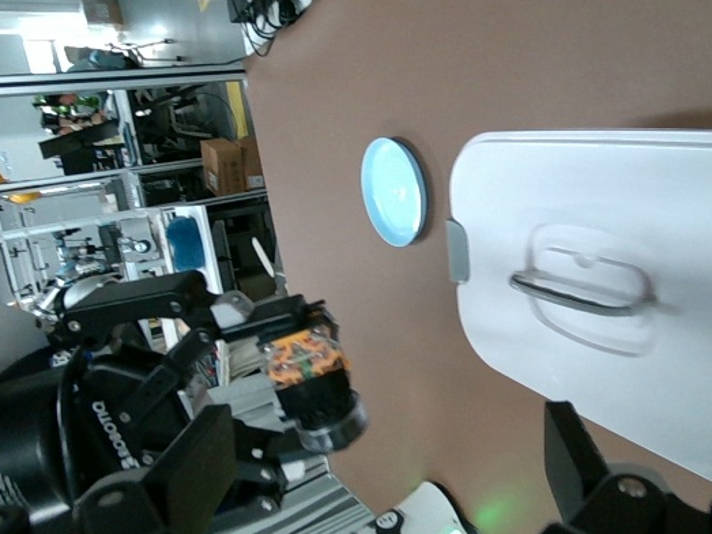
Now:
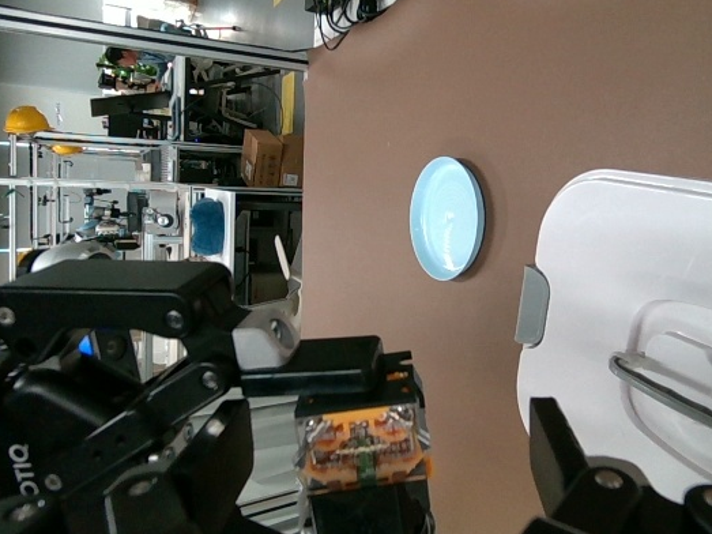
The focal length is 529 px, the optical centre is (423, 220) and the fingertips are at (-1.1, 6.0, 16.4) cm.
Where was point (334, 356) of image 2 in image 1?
[274, 310]
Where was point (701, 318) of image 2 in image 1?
[566, 232]
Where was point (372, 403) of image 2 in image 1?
[299, 330]
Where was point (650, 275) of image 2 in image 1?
[529, 209]
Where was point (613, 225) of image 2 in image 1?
[498, 175]
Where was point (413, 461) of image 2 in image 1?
[331, 358]
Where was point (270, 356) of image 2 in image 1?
[237, 317]
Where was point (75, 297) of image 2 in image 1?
[113, 306]
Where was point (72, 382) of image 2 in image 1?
[121, 359]
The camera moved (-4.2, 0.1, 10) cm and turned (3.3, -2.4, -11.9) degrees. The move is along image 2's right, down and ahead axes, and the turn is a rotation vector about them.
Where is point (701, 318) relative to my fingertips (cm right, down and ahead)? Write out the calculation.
Same point in image 1: (566, 232)
Lens distortion: small
Without the rotation = (566, 232) rotated by (-3.3, 2.4, 11.9) degrees = (582, 295)
Parallax in x = 582 - 701 = -119 px
Pixels from centre = 582 - 423 = 159 px
Depth = (focal length * move right - pixels from centre * move ahead) / parallax = (529 * (-4.2) - 159 * 10) / (-119) = (-2221.8 - 1590) / (-119) = -3811.8 / (-119) = 32.0 cm
Right of the camera ~ 17.0 cm
Down from the camera ~ 6.0 cm
Offset = (right, down, depth) - fingertips = (17.0, 6.0, 32.0) - (-1.1, 6.0, 16.4) = (18.1, 0.0, 15.6) cm
Would the fingertips close on that exact spot? no
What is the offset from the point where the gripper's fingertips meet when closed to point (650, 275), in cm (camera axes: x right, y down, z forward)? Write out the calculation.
Same point in image 1: (529, 209)
Lens distortion: small
Without the rotation = (529, 209) rotated by (-3.3, 2.4, 11.9) degrees = (549, 264)
Parallax in x = 549 - 650 = -101 px
Pixels from centre = 549 - 423 = 126 px
Depth = (focal length * move right - pixels from centre * move ahead) / parallax = (529 * (-4.2) - 126 * 10) / (-101) = (-2221.8 - 1260) / (-101) = -3481.8 / (-101) = 34.5 cm
Right of the camera = (x - centre x) * depth / focal length = (650 - 423) * 34.5 / 529 = 14.8 cm
Down from the camera = (y - centre y) * depth / focal length = (275 - 220) * 34.5 / 529 = 3.6 cm
Offset = (right, down, depth) - fingertips = (14.8, 3.6, 34.5) - (-1.1, 6.0, 16.4) = (15.9, -2.4, 18.1) cm
Would the fingertips close on that exact spot? no
